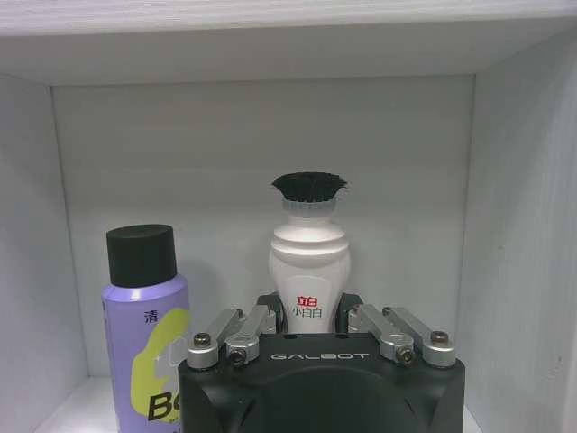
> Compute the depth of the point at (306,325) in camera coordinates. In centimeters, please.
17.4 centimeters.
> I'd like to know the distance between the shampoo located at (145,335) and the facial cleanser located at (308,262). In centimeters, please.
9.2 centimeters.
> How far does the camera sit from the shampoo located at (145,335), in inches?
7.0 inches.
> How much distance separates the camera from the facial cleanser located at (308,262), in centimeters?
16.6 centimeters.
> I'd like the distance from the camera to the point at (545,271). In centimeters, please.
13.3 centimeters.
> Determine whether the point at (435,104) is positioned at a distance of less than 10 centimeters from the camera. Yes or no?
No.
